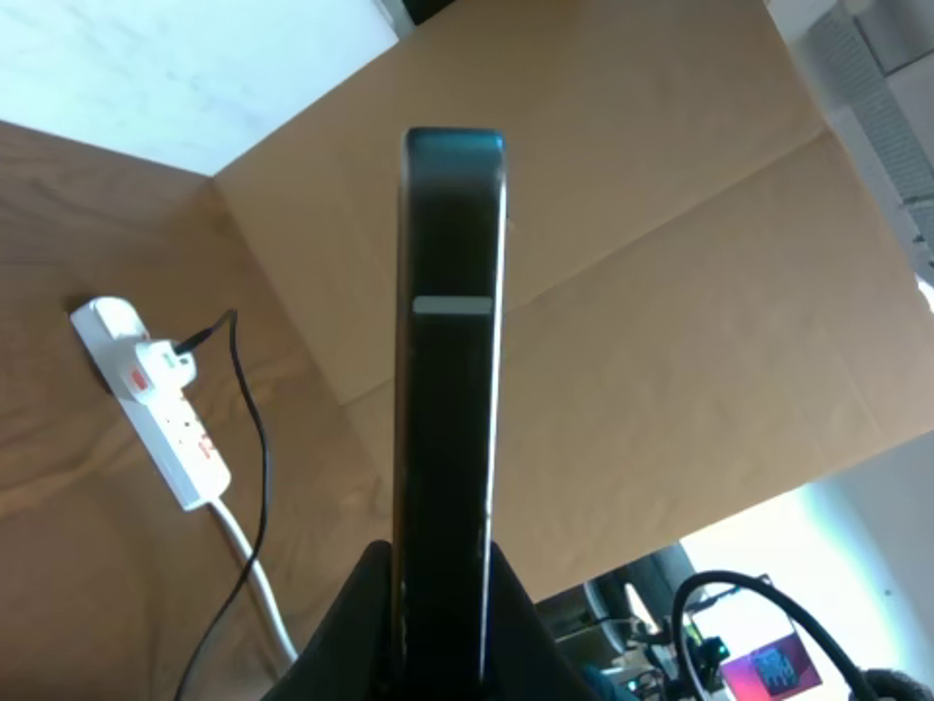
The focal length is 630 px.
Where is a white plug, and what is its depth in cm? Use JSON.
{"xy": [144, 370], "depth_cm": 54.2}
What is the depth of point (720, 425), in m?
0.897
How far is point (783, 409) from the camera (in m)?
0.877
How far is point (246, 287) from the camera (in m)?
0.931
